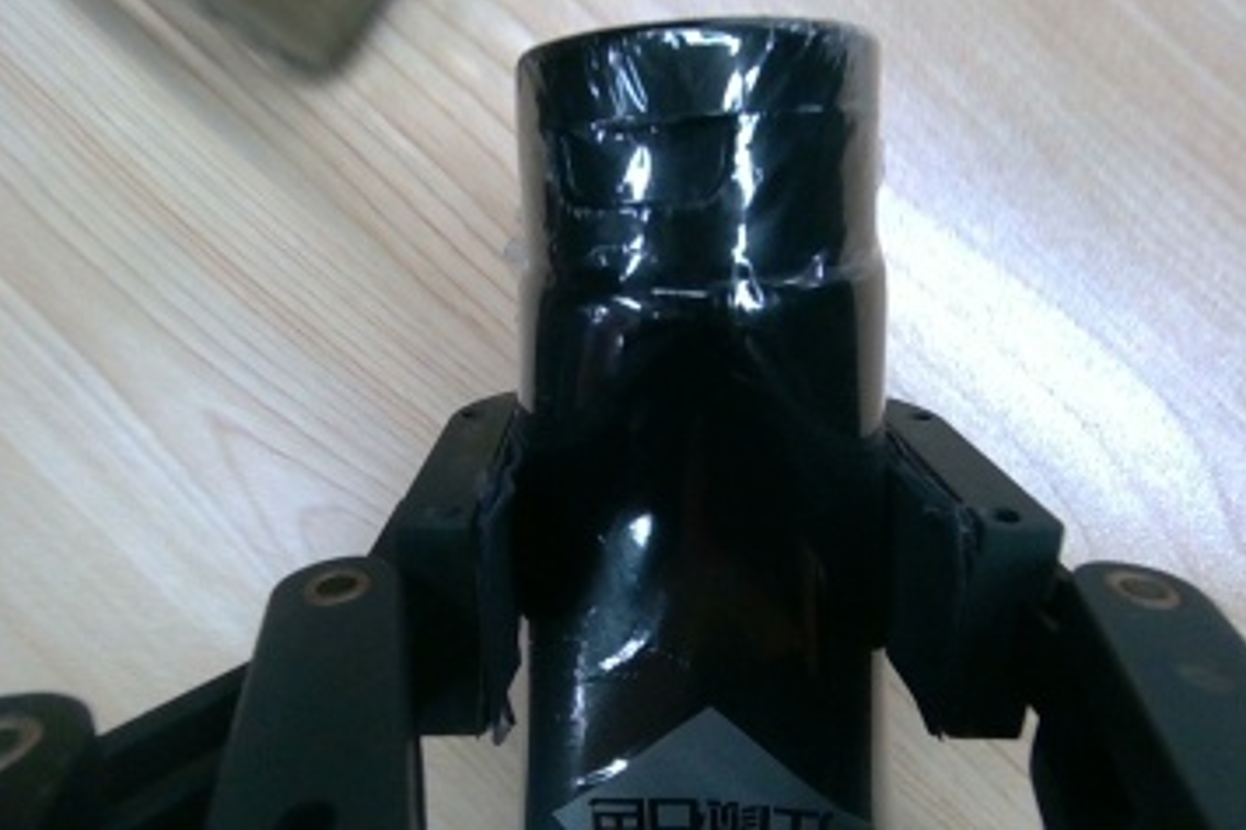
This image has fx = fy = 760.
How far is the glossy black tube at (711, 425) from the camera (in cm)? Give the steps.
Physical span ≈ 3.8 cm
Edges: (523, 424), (880, 427)
Span in the image = √((880 − 523)² + (427 − 424)²) = 357 px
Depth = focal length × physical span / span in the image = 760 × 3.8 / 357 = 8.1 cm
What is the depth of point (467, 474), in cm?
8.1
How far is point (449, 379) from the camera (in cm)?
16.4
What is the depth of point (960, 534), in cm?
7.2
